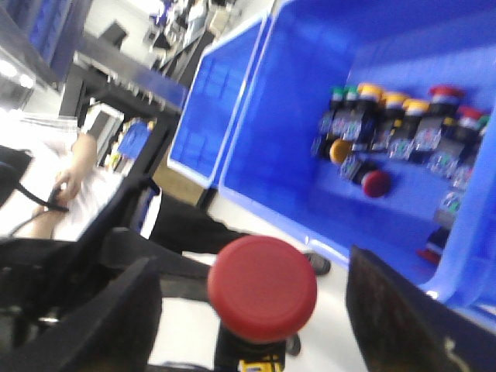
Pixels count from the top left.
- From this vantage point, how far off is the red button seen at (262, 282)?
- 0.133 meters
- How much do I need to move up or down, in my own frame, to center the gripper on the red button seen at (262, 282)?
- down by 0.010 meters
- Quick one: lateral offset from the jaws to the red button seen at (262, 282)?
- right by 0.003 meters
